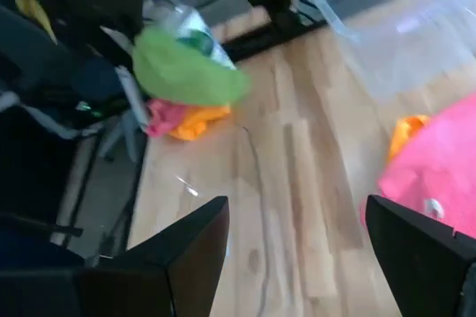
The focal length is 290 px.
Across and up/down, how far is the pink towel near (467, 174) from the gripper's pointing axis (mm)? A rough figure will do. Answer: right by 199 millimeters, down by 68 millimeters
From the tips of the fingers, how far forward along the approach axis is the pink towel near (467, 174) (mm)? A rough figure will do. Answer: about 187 millimeters
